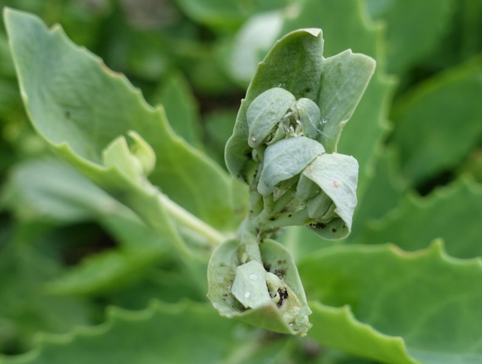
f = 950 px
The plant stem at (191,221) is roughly 3mm across.
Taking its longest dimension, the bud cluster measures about 28mm.
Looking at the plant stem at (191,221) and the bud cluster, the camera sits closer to the bud cluster.
